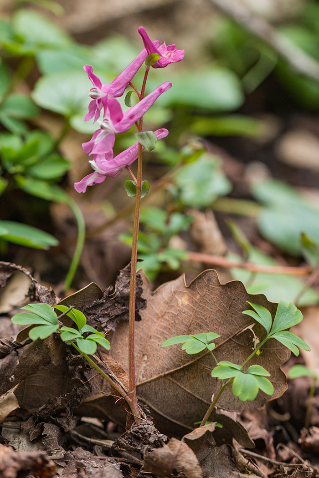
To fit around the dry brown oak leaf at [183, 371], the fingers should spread 45mm.
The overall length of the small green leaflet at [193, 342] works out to 15mm.
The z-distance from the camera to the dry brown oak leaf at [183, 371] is 137mm.
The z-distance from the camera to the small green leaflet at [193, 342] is 123mm.
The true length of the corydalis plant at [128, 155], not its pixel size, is 93mm.
